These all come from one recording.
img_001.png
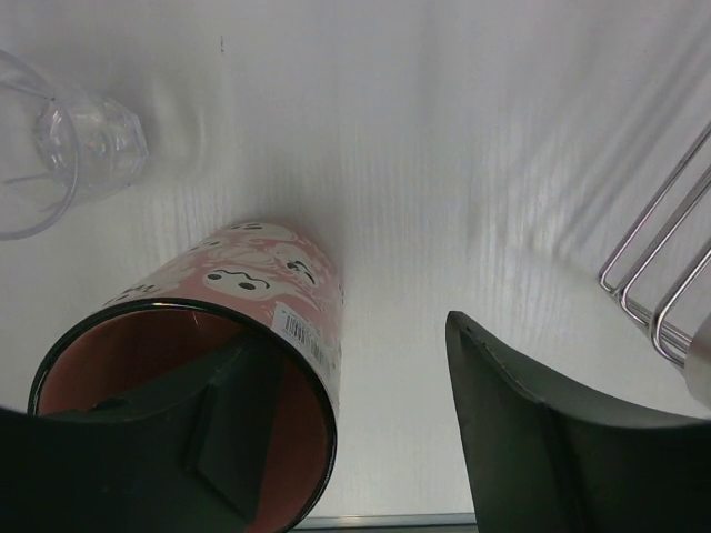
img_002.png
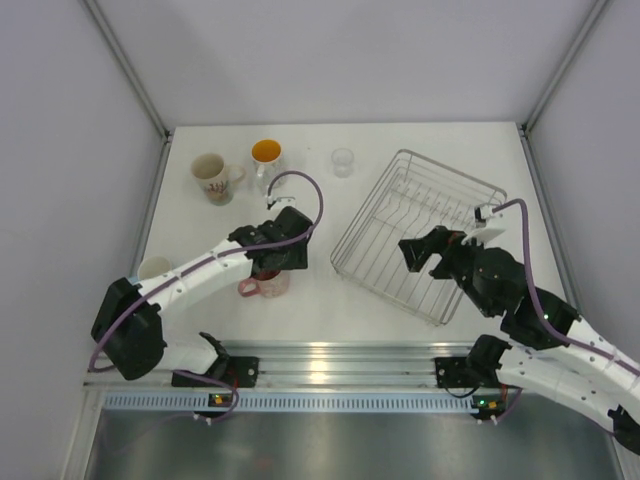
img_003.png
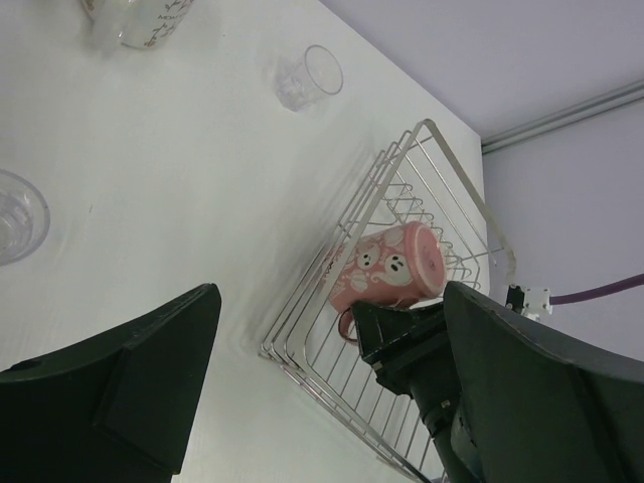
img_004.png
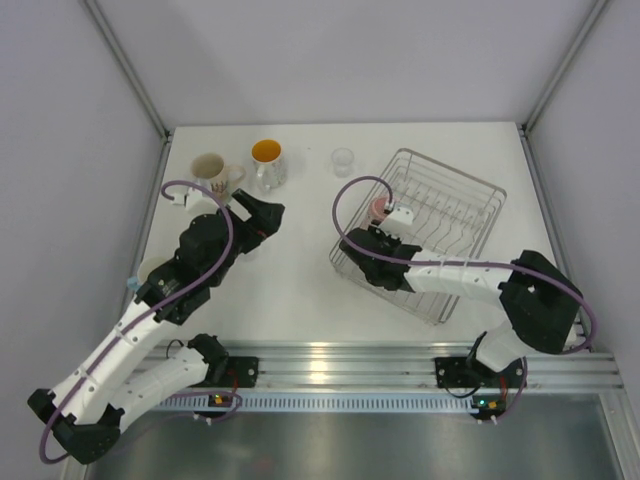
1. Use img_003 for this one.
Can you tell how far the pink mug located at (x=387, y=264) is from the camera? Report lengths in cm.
About 40.8 cm.
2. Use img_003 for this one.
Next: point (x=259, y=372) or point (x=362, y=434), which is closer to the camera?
Point (x=259, y=372).
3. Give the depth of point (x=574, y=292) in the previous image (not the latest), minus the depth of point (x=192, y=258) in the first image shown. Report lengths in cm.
61.7 cm.
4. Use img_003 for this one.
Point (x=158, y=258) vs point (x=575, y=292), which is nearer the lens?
Point (x=158, y=258).
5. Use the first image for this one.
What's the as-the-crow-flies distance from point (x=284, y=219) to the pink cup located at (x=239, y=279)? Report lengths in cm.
About 9.4 cm.
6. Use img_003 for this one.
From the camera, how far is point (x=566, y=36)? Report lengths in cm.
About 66.3 cm.
